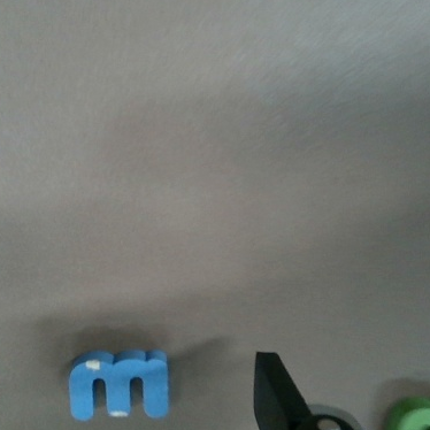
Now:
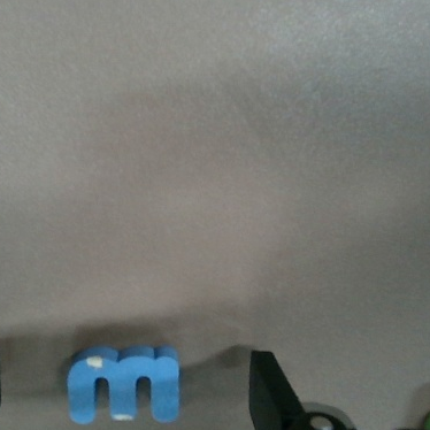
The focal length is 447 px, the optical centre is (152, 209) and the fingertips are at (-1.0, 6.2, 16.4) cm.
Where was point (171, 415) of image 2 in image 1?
[162, 411]
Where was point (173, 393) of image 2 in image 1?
[163, 392]
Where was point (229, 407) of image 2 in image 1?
[214, 402]
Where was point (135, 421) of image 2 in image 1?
[129, 417]
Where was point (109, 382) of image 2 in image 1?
[106, 382]
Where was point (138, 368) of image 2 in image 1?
[131, 370]
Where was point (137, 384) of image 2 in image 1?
[131, 384]
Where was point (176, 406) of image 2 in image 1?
[166, 403]
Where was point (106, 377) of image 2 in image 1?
[103, 378]
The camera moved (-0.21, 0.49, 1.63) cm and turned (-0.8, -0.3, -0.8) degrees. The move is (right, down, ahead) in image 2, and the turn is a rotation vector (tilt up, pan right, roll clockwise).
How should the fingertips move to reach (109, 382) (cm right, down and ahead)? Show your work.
Match in image 1: (106, 382)
Lens distortion: small
Without the rotation = (106, 382) rotated by (0.8, 0.3, 0.8) degrees = (106, 374)
Disparity in y = 374 − 382 = -8 px, too small to triangulate
Depth ≈ 14.5 cm
Right of the camera = (x − centre x) × depth / focal length = (109 − 152) × 14.5 / 447 = -1.4 cm
Down from the camera = (y − centre y) × depth / focal length = (382 − 209) × 14.5 / 447 = 5.6 cm
Offset = (right, down, depth) − fingertips = (-1.4, 5.6, 14.5) − (-1.0, 6.2, 16.4) = (-0.4, -0.6, -1.9) cm
Would the fingertips close on that exact spot? yes
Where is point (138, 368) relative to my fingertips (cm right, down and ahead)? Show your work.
Match in image 1: (131, 370)
Lens distortion: small
Without the rotation = (131, 370) rotated by (0.8, 0.3, 0.8) degrees = (131, 363)
Disparity in x = 131 − 138 = -7 px, too small to triangulate
Depth ≈ 14.5 cm
Right of the camera = (x − centre x) × depth / focal length = (138 − 152) × 14.5 / 447 = -0.5 cm
Down from the camera = (y − centre y) × depth / focal length = (368 − 209) × 14.5 / 447 = 5.2 cm
Offset = (right, down, depth) − fingertips = (-0.5, 5.2, 14.5) − (-1.0, 6.2, 16.4) = (0.5, -1.0, -1.9) cm
Would the fingertips close on that exact spot? maybe
